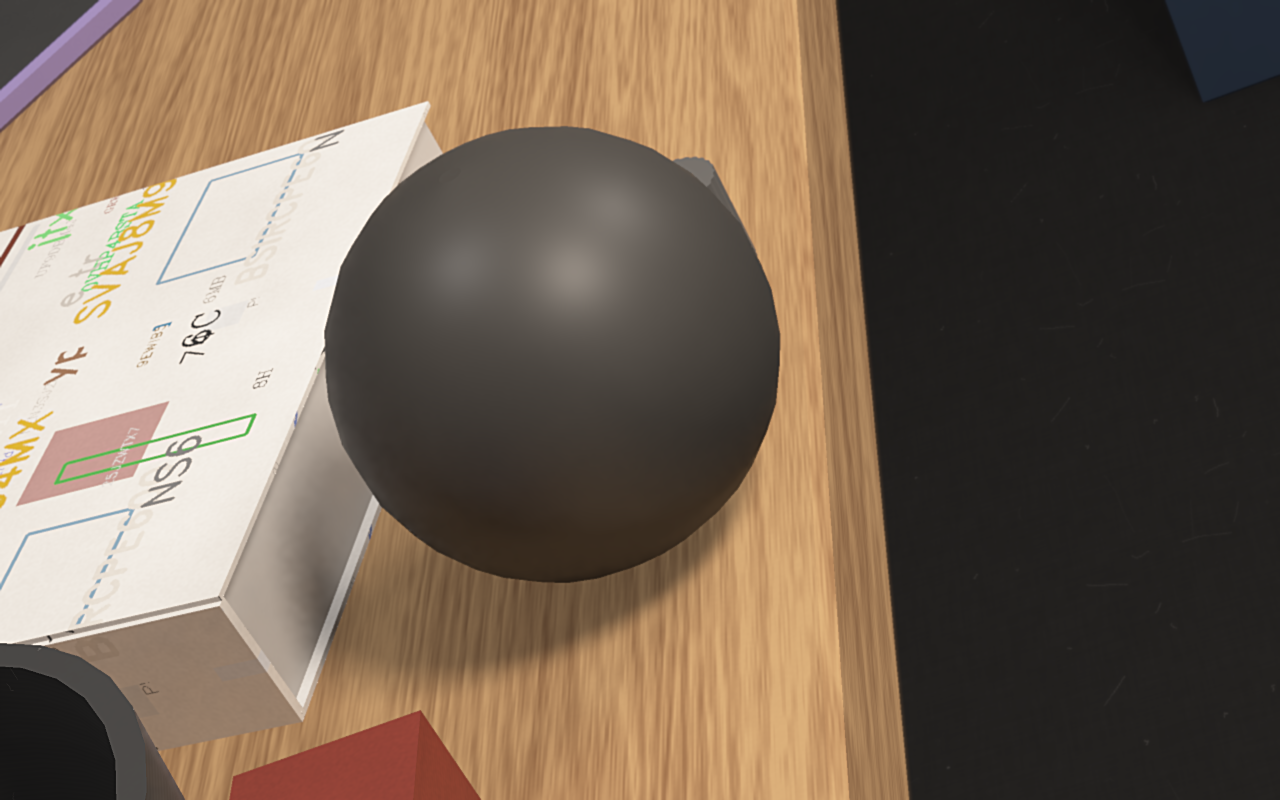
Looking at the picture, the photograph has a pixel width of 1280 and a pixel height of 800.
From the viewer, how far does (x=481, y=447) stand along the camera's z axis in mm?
350

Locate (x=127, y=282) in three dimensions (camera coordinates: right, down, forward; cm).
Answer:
(-9.5, -2.2, 47.7)

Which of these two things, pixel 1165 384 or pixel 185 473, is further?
pixel 1165 384

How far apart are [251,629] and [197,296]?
0.293 ft

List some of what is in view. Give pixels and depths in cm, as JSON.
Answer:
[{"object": "ball", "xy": [552, 354], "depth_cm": 34.6}]

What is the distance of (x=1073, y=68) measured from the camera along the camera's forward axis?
86.83 inches

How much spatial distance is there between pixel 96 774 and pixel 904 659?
4.898 feet

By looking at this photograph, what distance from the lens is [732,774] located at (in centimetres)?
34.4

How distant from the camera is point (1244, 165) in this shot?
1.99m

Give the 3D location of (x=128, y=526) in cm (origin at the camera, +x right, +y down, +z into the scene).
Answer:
(-8.1, 2.0, 40.8)

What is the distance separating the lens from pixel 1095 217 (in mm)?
2021

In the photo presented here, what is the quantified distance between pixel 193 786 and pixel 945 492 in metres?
1.47

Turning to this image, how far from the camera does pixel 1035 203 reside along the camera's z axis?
2.07m

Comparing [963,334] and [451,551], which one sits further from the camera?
[963,334]

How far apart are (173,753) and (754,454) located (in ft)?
0.34

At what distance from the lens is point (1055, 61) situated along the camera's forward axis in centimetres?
222.7

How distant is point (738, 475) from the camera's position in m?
0.37
